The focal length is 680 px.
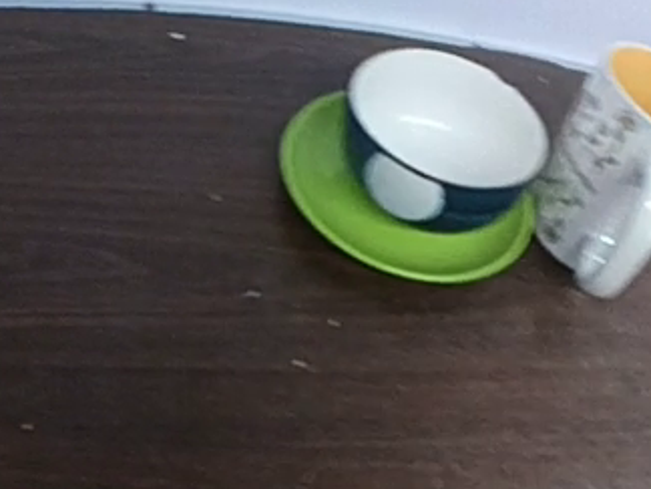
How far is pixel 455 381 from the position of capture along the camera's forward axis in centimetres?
33.2

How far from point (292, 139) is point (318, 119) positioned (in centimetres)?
2.7

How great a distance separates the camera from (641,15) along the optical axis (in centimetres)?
54.3

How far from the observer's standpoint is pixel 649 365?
0.365 m

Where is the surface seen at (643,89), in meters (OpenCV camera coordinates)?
(0.188, -0.094, 0.365)

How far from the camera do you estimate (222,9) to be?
520 mm

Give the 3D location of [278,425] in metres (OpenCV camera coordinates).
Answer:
(-0.021, 0.082, 0.299)

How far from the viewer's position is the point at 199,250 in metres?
0.351

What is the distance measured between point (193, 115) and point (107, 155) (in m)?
0.064

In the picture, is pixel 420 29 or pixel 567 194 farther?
pixel 420 29

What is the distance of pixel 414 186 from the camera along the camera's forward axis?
1.079ft

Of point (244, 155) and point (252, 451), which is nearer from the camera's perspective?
point (252, 451)

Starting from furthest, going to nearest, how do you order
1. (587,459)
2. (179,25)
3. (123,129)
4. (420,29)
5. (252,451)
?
(420,29) > (179,25) > (123,129) > (587,459) > (252,451)

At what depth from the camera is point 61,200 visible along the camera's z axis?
35.5 centimetres

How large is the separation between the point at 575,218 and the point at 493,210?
0.061m

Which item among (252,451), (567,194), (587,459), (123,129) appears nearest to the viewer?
(252,451)

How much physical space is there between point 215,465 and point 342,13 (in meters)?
0.388

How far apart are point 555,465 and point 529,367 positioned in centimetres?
5.6

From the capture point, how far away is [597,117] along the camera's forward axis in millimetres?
334

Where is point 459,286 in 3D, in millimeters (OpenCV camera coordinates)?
(74, 23, 371)

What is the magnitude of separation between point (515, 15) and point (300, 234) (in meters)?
0.313

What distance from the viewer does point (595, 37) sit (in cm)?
56.2

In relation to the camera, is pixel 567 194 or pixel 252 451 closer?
pixel 252 451
